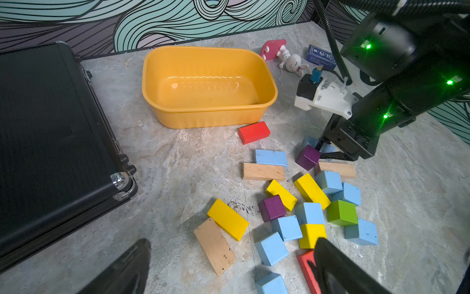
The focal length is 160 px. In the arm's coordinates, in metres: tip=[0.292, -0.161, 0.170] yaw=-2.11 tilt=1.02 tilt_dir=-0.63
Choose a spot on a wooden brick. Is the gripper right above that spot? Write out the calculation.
Wooden brick: at (217, 250)
Where the gripper would land: (217, 250)
Error right in the picture ≈ 0.001 m
Error up in the picture ≈ 0.001 m
Picture right, in the arm's axes = (cos(yaw), sin(yaw)) = (cos(-2.11), sin(-2.11)) = (-0.513, -0.858)
Picture up, in the arm's axes = (-sin(yaw), cos(yaw)) = (0.858, -0.513)
Move = error right × picture right + error up × picture up = 0.001 × (-0.513, -0.858) + 0.001 × (0.858, -0.513) = (0.000, -0.001) m
Target = tip + move = (0.292, -0.161) + (0.000, -0.001) = (0.292, -0.162) m
Distance to move = √(0.000² + (-0.001)²) = 0.001 m
Lined up (within 0.02 m)? 0.001 < 0.02, so yes
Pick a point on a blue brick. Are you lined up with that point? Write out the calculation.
Blue brick: at (271, 248)
Where the gripper would land: (217, 250)
Error right in the picture ≈ 0.073 m
Error up in the picture ≈ 0.002 m
Picture right, in the arm's axes = (cos(yaw), sin(yaw)) = (cos(-2.11), sin(-2.11)) = (-0.513, -0.858)
Picture up, in the arm's axes = (-sin(yaw), cos(yaw)) = (0.858, -0.513)
Move = error right × picture right + error up × picture up = 0.073 × (-0.513, -0.858) + 0.002 × (0.858, -0.513) = (-0.036, -0.064) m
Target = tip + move = (0.292, -0.161) + (-0.036, -0.064) = (0.256, -0.225) m
Distance to move = √((-0.036)² + (-0.064)²) = 0.073 m
Lined up (within 0.02 m)? 0.073 ≥ 0.02, so no
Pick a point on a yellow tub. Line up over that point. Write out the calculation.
Yellow tub: at (206, 87)
Where the gripper would land: (217, 250)
Error right in the picture ≈ -0.037 m
Error up in the picture ≈ 0.309 m
Picture right, in the arm's axes = (cos(yaw), sin(yaw)) = (cos(-2.11), sin(-2.11)) = (-0.513, -0.858)
Picture up, in the arm's axes = (-sin(yaw), cos(yaw)) = (0.858, -0.513)
Move = error right × picture right + error up × picture up = -0.037 × (-0.513, -0.858) + 0.309 × (0.858, -0.513) = (0.284, -0.127) m
Target = tip + move = (0.292, -0.161) + (0.284, -0.127) = (0.576, -0.288) m
Distance to move = √(0.284² + (-0.127)²) = 0.311 m
Lined up before moving (within 0.02 m)? 0.311 ≥ 0.02, so no
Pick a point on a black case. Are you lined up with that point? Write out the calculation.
Black case: at (61, 153)
Where the gripper would land: (217, 250)
Error right in the picture ≈ -0.199 m
Error up in the picture ≈ 0.097 m
Picture right, in the arm's axes = (cos(yaw), sin(yaw)) = (cos(-2.11), sin(-2.11)) = (-0.513, -0.858)
Picture up, in the arm's axes = (-sin(yaw), cos(yaw)) = (0.858, -0.513)
Move = error right × picture right + error up × picture up = -0.199 × (-0.513, -0.858) + 0.097 × (0.858, -0.513) = (0.185, 0.121) m
Target = tip + move = (0.292, -0.161) + (0.185, 0.121) = (0.477, -0.040) m
Distance to move = √(0.185² + 0.121²) = 0.221 m
Lined up (within 0.02 m)? 0.221 ≥ 0.02, so no
